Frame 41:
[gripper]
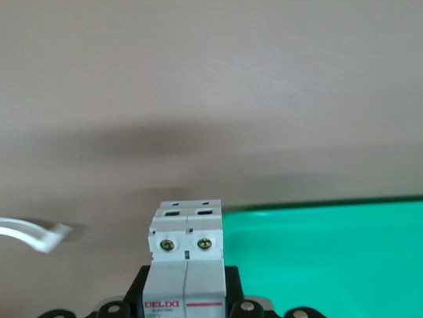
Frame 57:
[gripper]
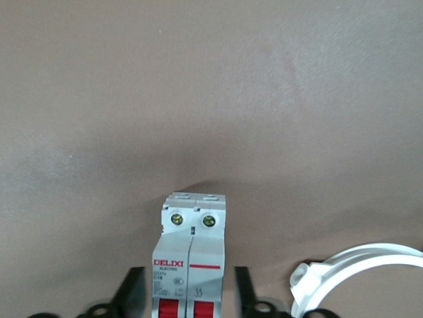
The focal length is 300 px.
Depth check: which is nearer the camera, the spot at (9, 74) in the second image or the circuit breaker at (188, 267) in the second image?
the circuit breaker at (188, 267) in the second image
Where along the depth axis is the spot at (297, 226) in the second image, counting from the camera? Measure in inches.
8 inches
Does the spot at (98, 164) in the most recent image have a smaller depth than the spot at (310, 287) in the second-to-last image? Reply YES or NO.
YES
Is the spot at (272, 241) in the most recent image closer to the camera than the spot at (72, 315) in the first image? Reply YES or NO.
NO
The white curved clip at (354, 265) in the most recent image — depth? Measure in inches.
8 inches
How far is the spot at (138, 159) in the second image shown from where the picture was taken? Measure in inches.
8 inches
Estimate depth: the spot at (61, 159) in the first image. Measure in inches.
10 inches
